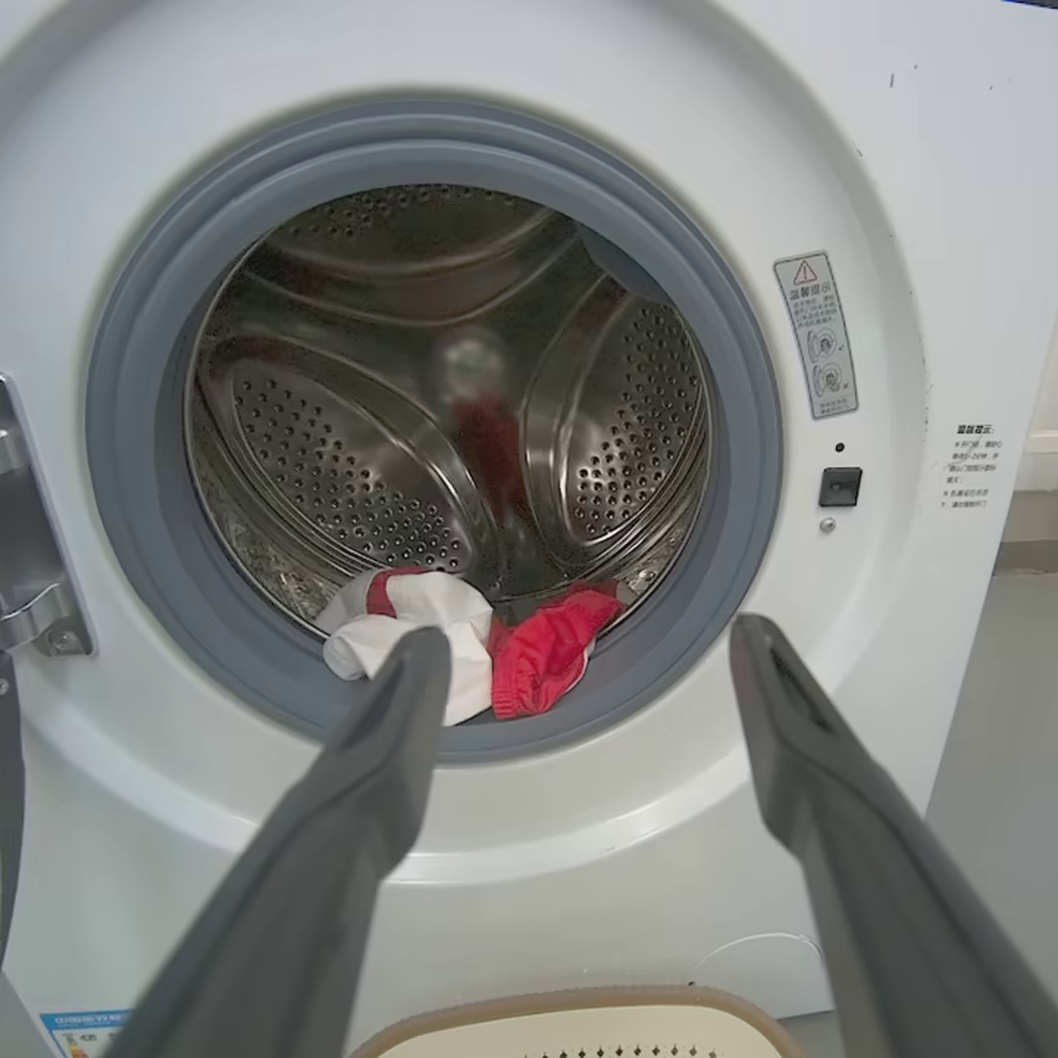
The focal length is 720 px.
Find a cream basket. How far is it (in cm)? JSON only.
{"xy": [582, 1021], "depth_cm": 42.6}
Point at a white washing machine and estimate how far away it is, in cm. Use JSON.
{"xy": [995, 265], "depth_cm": 32.0}
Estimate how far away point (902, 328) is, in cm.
33.3
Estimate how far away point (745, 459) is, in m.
0.35
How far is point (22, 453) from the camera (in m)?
0.29
